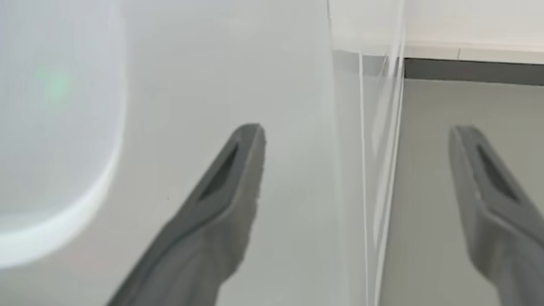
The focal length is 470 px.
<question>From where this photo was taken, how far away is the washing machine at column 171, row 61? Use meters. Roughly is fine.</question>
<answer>0.17 meters.</answer>
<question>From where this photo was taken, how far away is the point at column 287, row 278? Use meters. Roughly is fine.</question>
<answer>0.24 meters.</answer>
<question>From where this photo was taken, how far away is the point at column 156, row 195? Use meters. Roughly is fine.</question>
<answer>0.22 meters.</answer>
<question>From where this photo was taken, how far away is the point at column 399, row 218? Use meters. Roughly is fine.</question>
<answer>0.61 meters.</answer>
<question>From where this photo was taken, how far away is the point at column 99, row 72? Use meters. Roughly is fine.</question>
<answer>0.21 meters.</answer>
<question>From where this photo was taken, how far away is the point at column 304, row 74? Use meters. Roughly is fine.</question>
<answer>0.15 meters.</answer>
